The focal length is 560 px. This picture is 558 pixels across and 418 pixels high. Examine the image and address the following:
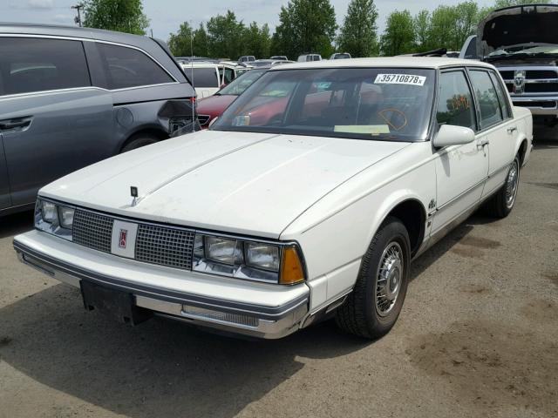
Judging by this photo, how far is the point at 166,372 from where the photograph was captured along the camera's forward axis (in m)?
2.99

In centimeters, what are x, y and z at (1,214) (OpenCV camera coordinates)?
(-248, 5, 503)

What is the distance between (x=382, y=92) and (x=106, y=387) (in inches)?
98.4

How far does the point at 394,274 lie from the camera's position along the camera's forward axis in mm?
3258

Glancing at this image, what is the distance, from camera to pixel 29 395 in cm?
279

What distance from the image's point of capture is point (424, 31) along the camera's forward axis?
79.1 metres

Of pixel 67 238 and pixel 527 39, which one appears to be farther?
pixel 527 39

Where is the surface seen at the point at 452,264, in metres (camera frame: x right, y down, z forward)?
(1.39, 0.44, 4.49)

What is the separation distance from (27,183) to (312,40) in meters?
60.7

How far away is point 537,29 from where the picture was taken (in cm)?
1105

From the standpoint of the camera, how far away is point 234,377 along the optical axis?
9.66 feet

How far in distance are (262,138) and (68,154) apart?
2.44 meters

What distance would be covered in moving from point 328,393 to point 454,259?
2.24 meters

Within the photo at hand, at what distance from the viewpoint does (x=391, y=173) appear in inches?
123

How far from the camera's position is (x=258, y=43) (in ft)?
223

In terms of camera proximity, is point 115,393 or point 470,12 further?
point 470,12

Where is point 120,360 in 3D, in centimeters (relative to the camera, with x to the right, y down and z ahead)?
(-87, 84, 311)

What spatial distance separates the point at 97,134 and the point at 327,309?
3685 millimetres

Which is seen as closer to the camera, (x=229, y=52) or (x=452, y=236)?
(x=452, y=236)

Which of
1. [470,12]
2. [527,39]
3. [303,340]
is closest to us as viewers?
[303,340]

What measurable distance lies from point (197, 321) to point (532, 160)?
7.79 meters

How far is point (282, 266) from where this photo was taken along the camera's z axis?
245 cm

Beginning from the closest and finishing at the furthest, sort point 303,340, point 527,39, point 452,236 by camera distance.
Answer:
point 303,340
point 452,236
point 527,39
